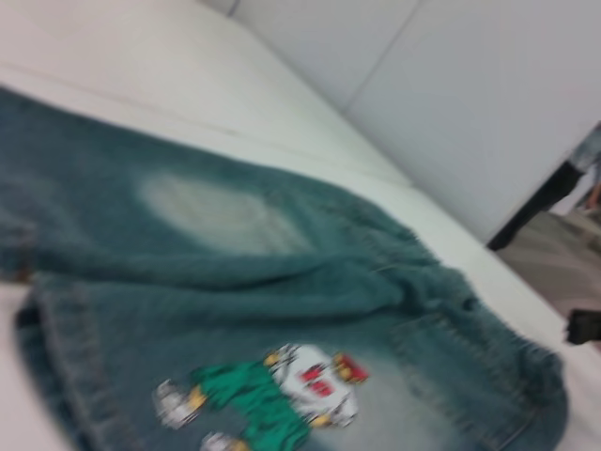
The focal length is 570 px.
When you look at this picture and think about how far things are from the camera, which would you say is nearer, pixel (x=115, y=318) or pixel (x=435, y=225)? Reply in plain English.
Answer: Comparing pixel (x=115, y=318) with pixel (x=435, y=225), the nearer to the camera is pixel (x=115, y=318).
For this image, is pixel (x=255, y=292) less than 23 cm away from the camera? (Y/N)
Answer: N
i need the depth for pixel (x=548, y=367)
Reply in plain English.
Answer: The distance from the camera to pixel (x=548, y=367) is 53.6 cm.
